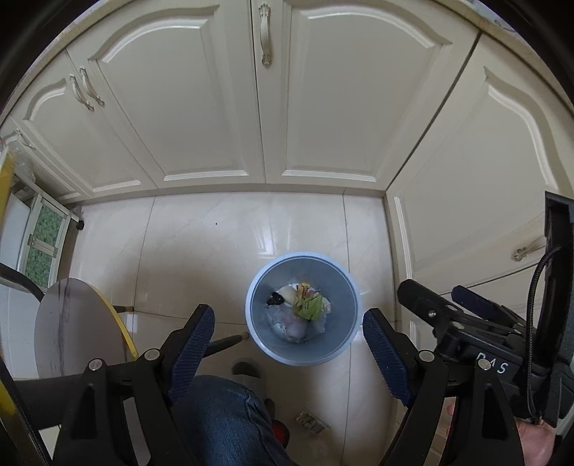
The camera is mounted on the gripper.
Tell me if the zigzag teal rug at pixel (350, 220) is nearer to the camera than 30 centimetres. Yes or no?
Can't see any zigzag teal rug

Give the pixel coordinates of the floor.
(201, 251)

